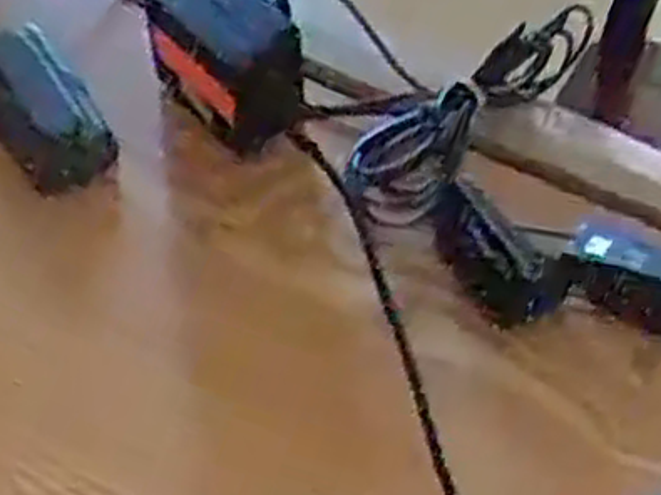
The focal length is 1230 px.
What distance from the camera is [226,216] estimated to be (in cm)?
62.4

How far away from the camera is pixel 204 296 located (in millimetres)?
605

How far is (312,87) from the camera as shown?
0.670 metres

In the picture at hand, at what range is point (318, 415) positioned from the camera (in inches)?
22.45

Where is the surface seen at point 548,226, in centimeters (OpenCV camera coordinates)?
(10.7, -1.0, 60.2)

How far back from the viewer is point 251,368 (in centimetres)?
58.4

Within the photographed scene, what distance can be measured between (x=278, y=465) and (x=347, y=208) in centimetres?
13.6

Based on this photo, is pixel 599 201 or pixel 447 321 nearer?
pixel 447 321

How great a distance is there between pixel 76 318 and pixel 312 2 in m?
0.205

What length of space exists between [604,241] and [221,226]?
19.0 centimetres

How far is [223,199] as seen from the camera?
2.070ft

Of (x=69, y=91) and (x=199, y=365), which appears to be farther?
(x=69, y=91)

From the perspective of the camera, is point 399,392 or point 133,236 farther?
point 133,236

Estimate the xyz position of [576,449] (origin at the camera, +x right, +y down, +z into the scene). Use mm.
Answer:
(116, 95, 576)

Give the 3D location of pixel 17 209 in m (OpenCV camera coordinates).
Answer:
(-0.163, -0.020, 0.644)

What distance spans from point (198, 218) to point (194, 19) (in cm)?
10.7

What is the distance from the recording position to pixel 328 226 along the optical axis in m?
0.611

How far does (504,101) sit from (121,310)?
0.744 ft

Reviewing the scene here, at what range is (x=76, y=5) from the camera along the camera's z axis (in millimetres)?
708

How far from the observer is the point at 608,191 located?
64.4cm

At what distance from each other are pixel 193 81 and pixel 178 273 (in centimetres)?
10.2
